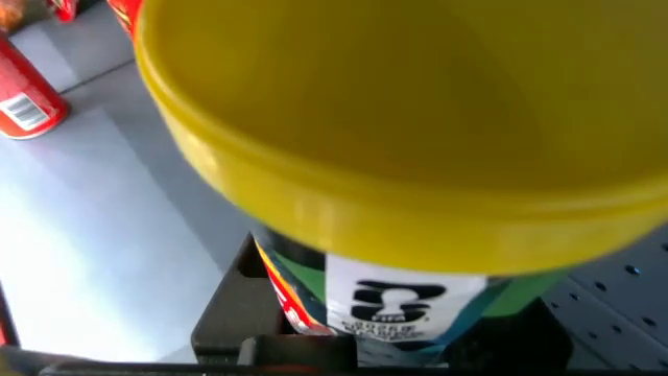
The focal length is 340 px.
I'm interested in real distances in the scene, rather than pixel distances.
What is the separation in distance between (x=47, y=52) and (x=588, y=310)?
2.153 ft

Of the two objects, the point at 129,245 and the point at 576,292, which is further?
the point at 129,245

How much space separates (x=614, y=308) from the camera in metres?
0.198

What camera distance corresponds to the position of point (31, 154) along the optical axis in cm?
35.1

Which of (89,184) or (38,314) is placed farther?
(89,184)

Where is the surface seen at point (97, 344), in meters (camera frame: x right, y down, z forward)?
(-0.164, 0.110, 0.241)

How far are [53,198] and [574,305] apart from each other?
0.429m

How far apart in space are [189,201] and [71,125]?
185 mm

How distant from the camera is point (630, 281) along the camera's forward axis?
181mm

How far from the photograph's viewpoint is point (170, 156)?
34.2cm

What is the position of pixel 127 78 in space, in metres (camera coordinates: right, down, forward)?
(-0.248, -0.133, 0.415)

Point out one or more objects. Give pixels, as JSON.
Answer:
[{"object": "held can", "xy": [407, 136]}]

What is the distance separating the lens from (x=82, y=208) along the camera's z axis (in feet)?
1.013

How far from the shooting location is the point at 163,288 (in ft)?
0.859

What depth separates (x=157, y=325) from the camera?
0.246m

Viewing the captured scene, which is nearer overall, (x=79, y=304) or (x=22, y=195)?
(x=79, y=304)

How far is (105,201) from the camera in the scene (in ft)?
1.026

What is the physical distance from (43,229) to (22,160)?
0.101 meters
